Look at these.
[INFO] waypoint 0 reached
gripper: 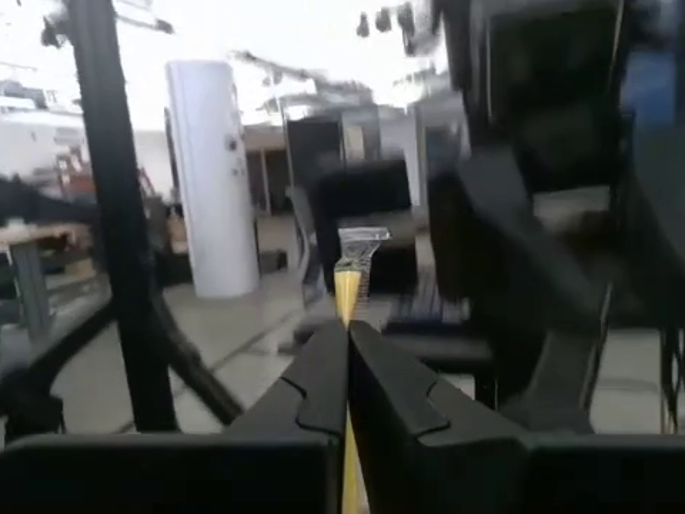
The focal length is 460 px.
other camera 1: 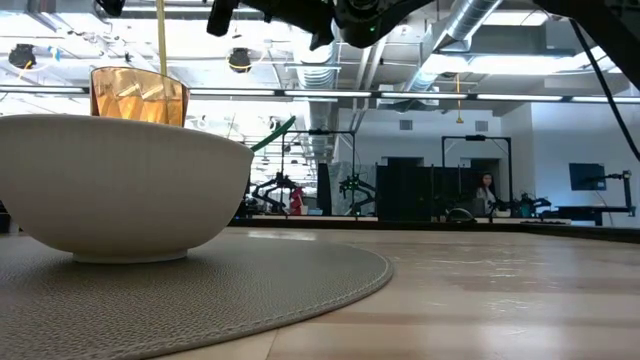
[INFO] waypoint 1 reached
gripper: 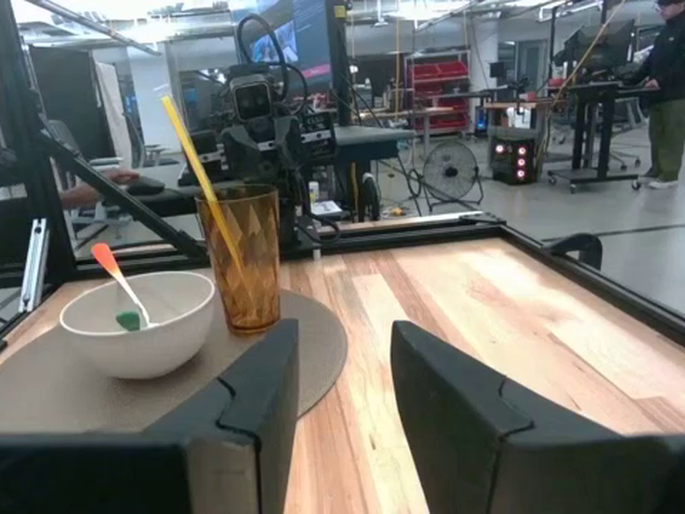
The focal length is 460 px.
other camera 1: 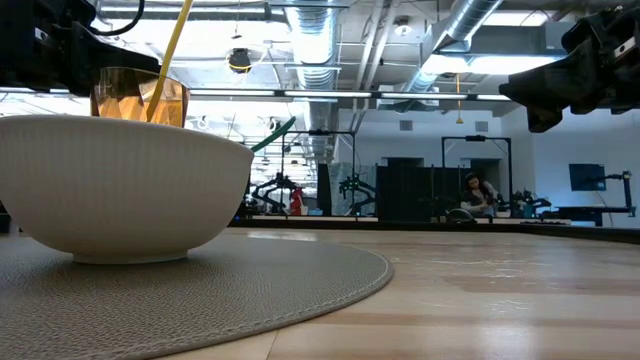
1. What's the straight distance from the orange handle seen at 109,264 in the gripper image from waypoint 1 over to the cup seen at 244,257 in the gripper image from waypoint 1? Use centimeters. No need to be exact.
Approx. 17 cm
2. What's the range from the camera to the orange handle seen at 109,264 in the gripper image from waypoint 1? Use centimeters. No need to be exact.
Approx. 52 cm
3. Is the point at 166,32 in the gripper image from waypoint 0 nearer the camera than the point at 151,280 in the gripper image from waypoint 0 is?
No
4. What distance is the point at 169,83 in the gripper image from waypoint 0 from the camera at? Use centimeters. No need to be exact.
Approx. 351 cm
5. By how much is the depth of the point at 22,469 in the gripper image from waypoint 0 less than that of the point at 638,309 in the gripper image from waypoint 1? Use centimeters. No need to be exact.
50 cm
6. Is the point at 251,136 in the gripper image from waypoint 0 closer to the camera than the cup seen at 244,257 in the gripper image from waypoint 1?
No
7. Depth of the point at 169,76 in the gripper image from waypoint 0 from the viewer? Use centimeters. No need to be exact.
Approx. 352 cm
